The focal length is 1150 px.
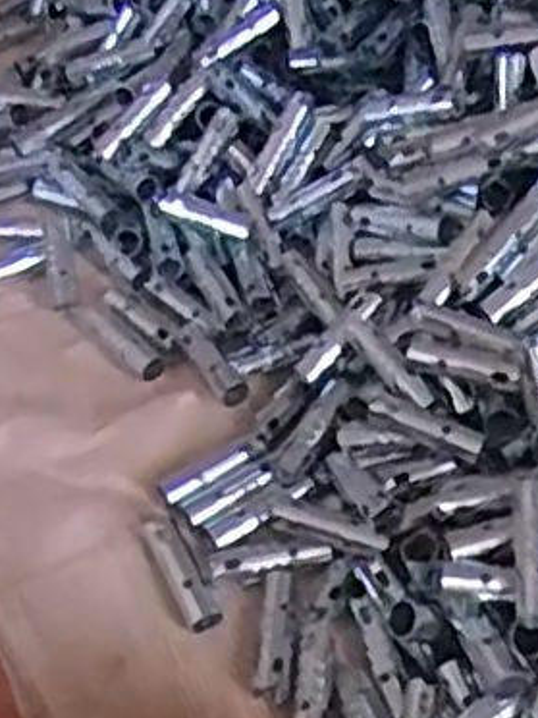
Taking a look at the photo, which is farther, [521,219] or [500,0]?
[500,0]

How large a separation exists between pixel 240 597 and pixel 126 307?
0.412 ft

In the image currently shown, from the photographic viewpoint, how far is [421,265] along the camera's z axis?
40.9cm

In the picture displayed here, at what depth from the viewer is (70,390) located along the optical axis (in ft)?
1.377

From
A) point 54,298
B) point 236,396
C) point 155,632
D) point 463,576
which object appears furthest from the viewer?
point 54,298

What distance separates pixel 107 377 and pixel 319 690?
5.53 inches

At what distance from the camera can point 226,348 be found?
1.387 feet

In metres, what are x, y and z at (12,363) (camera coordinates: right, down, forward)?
(-0.095, 0.002, 0.428)

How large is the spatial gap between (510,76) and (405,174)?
0.165 ft

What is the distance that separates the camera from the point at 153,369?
0.418 meters

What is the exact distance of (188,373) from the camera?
42.0cm

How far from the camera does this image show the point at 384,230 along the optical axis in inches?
16.63

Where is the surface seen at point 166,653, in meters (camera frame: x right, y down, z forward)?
(-0.031, 0.089, 0.357)

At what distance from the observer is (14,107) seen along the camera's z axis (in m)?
0.491

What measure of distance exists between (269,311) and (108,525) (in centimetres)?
9.8

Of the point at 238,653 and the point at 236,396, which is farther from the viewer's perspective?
the point at 236,396

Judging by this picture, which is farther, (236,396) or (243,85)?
(243,85)

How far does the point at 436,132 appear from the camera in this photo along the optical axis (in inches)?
16.18

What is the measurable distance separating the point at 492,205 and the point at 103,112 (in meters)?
0.172

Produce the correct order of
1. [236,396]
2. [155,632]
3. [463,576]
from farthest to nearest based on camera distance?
[236,396] > [155,632] > [463,576]

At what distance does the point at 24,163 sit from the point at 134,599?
197 mm

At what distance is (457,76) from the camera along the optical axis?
0.418 meters

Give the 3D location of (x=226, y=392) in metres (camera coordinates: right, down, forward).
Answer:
(-0.015, 0.012, 0.404)
